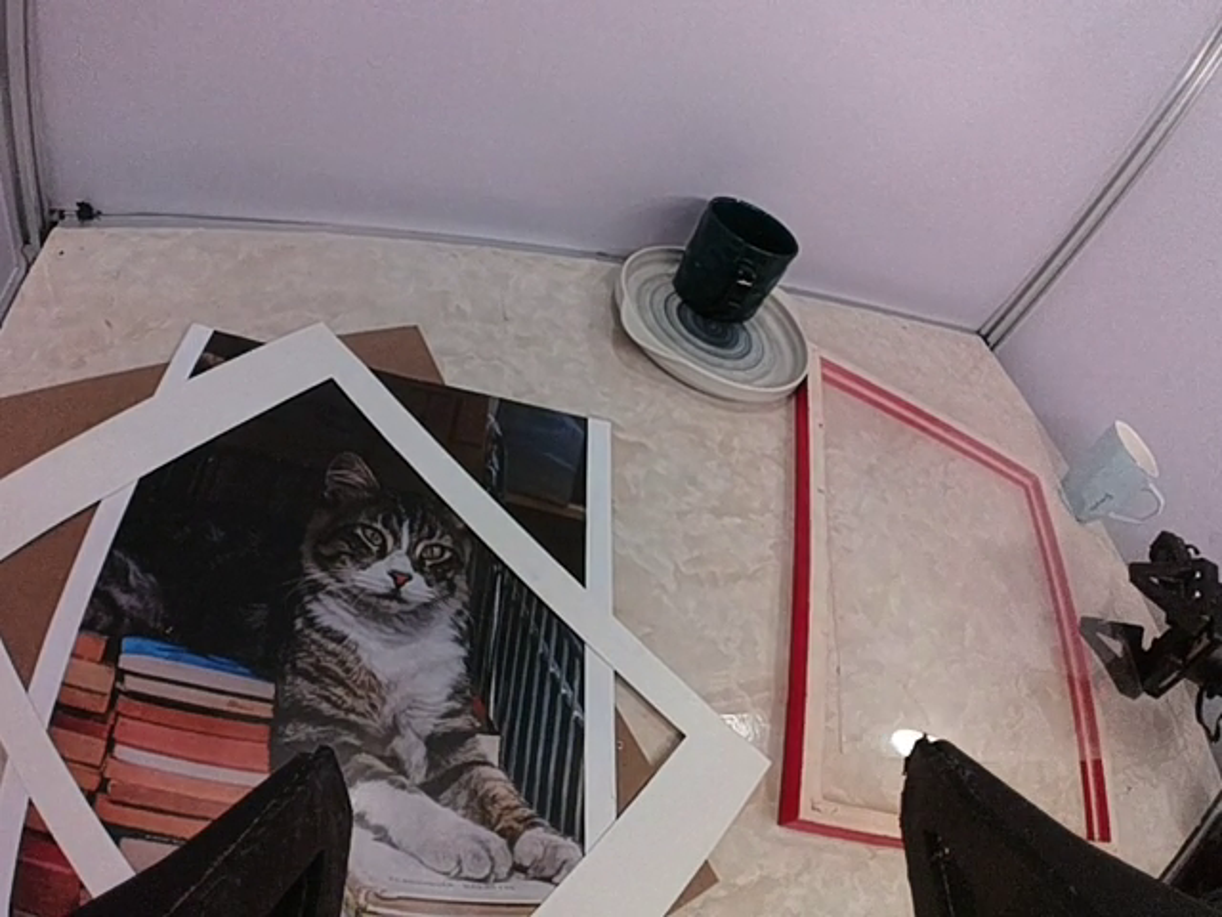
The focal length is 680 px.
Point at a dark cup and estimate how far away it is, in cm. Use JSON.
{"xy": [739, 249], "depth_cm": 52.7}
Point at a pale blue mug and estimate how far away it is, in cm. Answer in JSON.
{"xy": [1117, 469], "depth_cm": 60.4}
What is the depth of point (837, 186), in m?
0.642
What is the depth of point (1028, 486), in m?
0.664
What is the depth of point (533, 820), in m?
0.288
